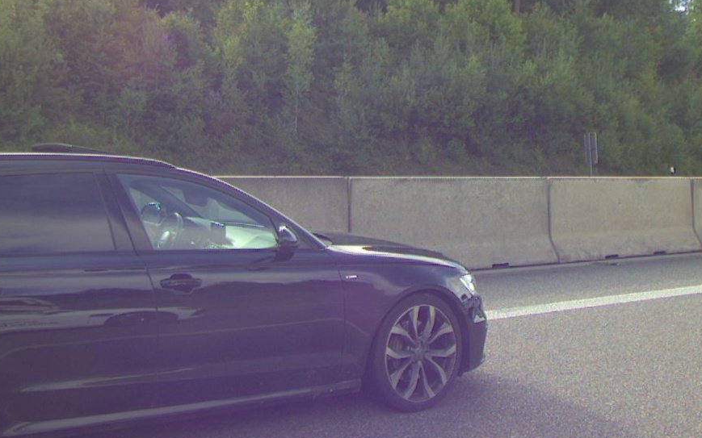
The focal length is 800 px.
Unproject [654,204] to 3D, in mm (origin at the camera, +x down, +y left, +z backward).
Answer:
(-255, -4815, -13364)

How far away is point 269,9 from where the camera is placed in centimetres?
3685

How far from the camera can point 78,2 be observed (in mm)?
31480

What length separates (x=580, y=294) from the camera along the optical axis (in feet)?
28.4

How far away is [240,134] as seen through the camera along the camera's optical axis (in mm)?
33602

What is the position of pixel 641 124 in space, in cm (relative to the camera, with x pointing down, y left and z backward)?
(-567, -1757, -5058)

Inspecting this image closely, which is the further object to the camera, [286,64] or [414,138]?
[414,138]

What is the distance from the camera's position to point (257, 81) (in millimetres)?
34105

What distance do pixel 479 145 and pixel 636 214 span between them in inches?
1133

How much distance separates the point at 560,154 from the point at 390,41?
1098 cm

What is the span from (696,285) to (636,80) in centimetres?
5345

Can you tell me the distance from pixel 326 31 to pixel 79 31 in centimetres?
1466

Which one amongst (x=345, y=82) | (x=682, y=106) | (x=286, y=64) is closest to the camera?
(x=286, y=64)

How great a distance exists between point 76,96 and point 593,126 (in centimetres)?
3009

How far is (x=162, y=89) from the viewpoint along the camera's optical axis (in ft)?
102

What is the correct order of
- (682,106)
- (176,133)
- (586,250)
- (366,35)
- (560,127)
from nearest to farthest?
1. (586,250)
2. (176,133)
3. (366,35)
4. (560,127)
5. (682,106)

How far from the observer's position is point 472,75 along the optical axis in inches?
1574

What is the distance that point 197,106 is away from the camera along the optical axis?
3204 centimetres

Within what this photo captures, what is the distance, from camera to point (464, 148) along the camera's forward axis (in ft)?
134

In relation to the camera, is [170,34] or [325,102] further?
[325,102]

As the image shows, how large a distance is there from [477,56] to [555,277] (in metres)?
32.9

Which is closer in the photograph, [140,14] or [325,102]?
[140,14]

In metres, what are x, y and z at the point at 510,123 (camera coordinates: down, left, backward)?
(-5.13, -8.75, -45.00)
